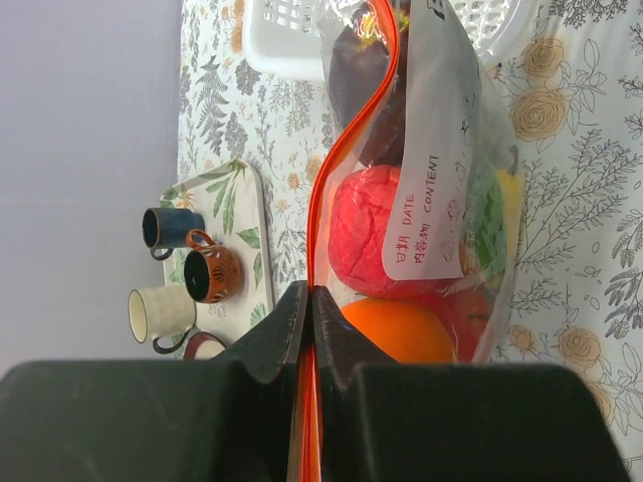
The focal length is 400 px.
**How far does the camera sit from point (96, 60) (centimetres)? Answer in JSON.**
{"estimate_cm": 61.1}

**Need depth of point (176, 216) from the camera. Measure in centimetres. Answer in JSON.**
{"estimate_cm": 60.9}

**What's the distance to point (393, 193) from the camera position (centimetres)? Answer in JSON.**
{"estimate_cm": 16.4}

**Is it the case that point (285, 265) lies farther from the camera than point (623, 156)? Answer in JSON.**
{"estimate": true}

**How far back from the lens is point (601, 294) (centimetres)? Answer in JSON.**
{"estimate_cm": 27.3}

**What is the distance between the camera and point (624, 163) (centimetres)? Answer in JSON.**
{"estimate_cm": 25.9}

